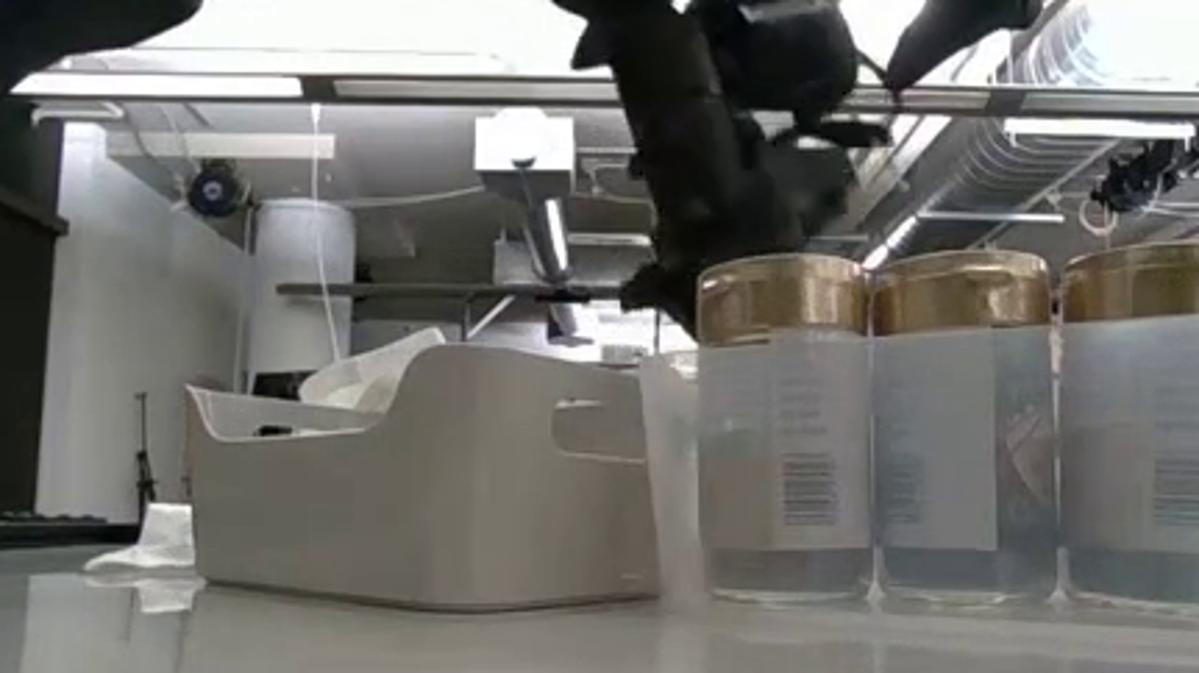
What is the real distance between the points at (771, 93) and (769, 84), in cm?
0.7
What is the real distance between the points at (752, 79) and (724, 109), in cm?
4.2
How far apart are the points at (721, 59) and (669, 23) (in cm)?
4.9
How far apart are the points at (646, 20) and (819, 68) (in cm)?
10.1
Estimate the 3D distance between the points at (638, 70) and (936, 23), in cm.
15.3
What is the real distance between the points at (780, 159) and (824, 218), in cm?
12.8
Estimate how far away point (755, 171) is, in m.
0.398
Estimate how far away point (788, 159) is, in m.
0.402
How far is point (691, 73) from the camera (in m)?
0.473
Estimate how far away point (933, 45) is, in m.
0.458
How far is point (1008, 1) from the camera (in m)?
0.453
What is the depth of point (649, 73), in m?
0.476
